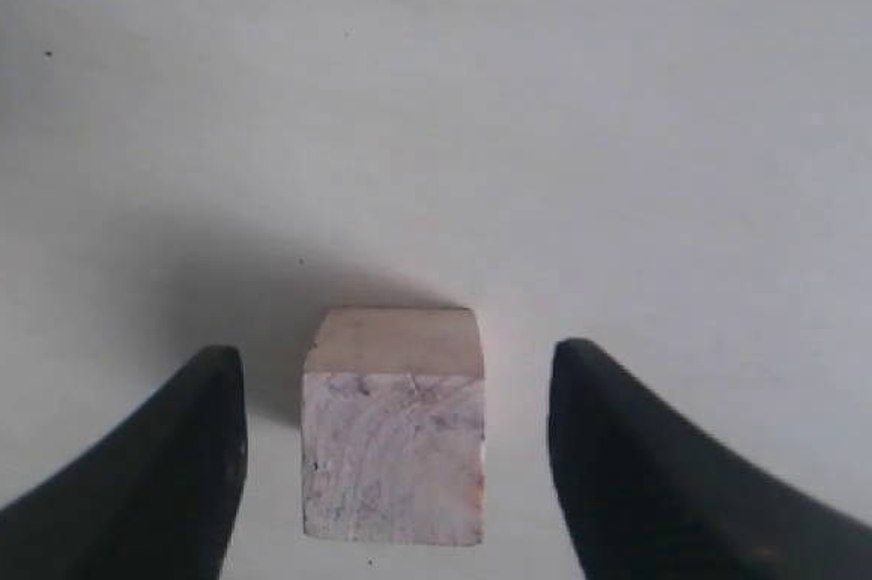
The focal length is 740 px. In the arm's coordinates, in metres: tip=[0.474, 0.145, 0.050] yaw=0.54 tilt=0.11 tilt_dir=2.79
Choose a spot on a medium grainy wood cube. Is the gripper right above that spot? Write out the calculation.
Medium grainy wood cube: pixel (393, 412)
Going straight down, the gripper lands at: (410, 245)
Error right in the image ~ -0.002 m
Error up in the image ~ -0.021 m
Image right, in the arm's axes = (cos(yaw), sin(yaw)) = (cos(0.54), sin(0.54)) = (0.858, 0.514)
Image up, in the arm's axes = (-sin(yaw), cos(yaw)) = (-0.514, 0.858)
Move = error right * image right + error up * image up = -0.002 * (0.858, 0.514) + (-0.021) * (-0.514, 0.858) = (0.009, -0.019) m
New position = tip + move = (0.474, 0.145) + (0.009, -0.019) = (0.483, 0.126) m
Length of the move = sqrt(0.009**2 + (-0.019)**2) = 0.021 m
Lined up (within 0.02 m)? 0.021 >= 0.02, so no
